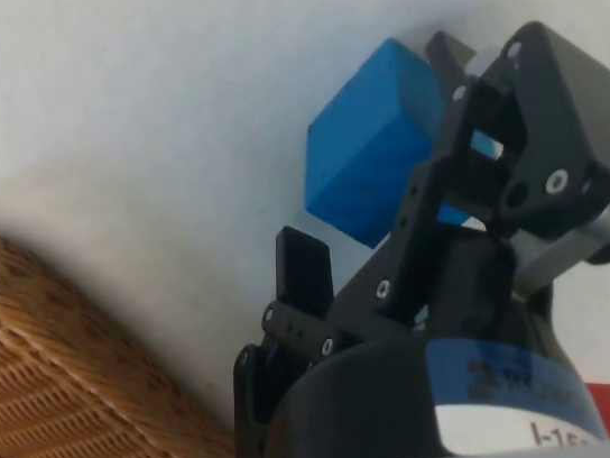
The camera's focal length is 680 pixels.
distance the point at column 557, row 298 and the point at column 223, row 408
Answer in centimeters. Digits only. 20.1
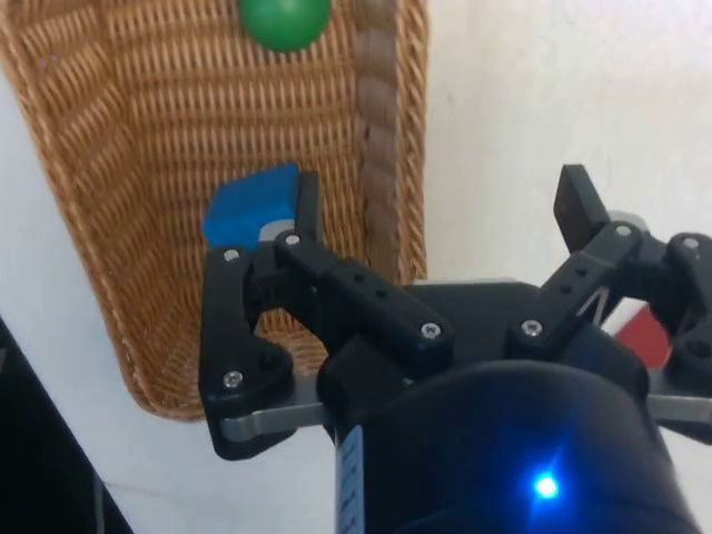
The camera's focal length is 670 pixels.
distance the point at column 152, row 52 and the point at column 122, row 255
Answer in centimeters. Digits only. 11.3
